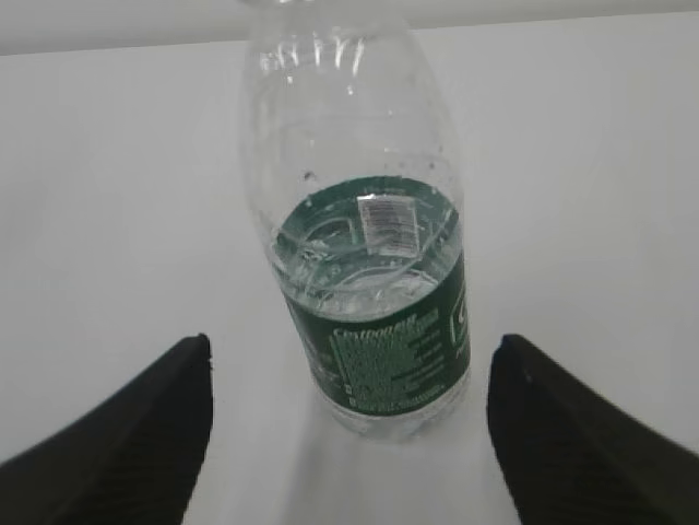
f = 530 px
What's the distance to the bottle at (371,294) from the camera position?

Approximately 145 millimetres.

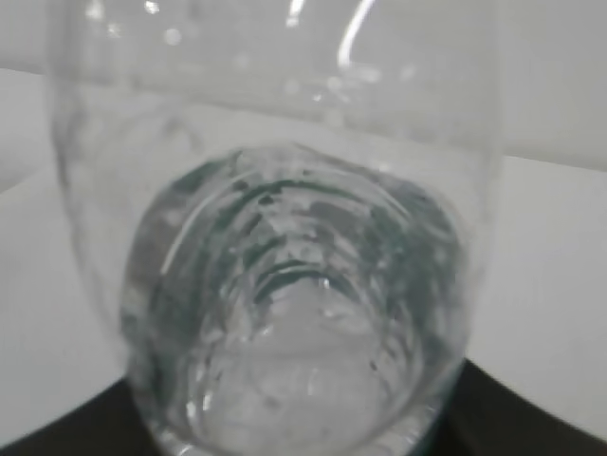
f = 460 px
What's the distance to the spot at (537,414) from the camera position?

Approximately 68 millimetres.

